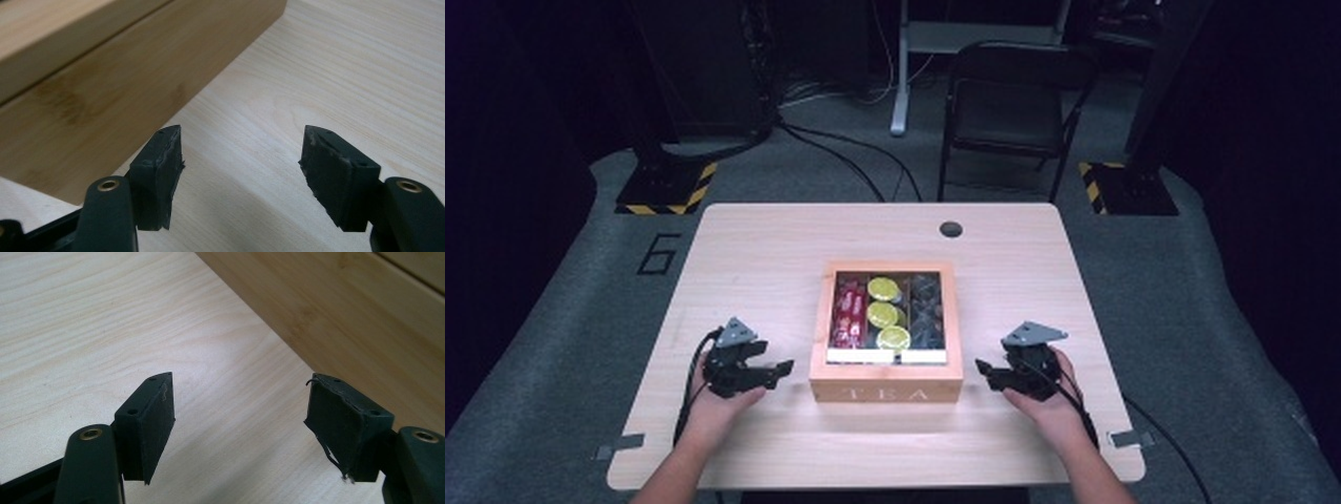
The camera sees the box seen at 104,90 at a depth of 10 centimetres.
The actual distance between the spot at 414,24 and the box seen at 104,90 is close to 28 centimetres.
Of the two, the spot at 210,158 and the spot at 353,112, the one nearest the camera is the spot at 210,158.
